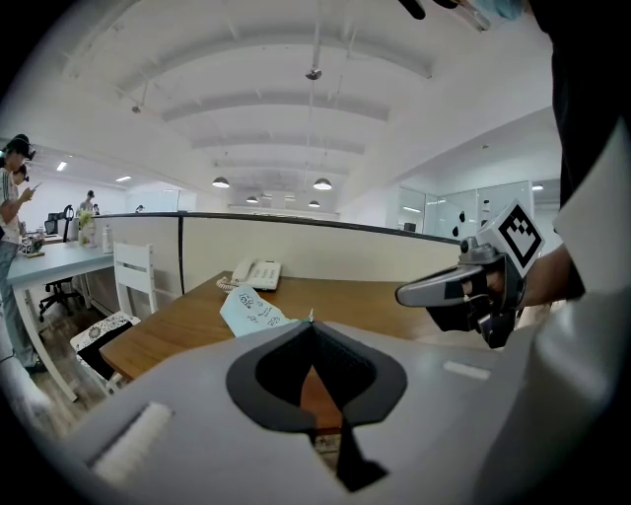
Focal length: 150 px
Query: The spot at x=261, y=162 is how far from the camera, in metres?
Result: It's about 4.39 m away.
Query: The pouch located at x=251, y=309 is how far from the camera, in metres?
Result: It's about 0.31 m away.
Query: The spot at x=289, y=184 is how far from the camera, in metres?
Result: It's about 5.43 m away.
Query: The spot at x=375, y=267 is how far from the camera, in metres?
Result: It's about 0.73 m away.
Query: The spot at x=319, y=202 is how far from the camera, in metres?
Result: It's about 5.77 m away.
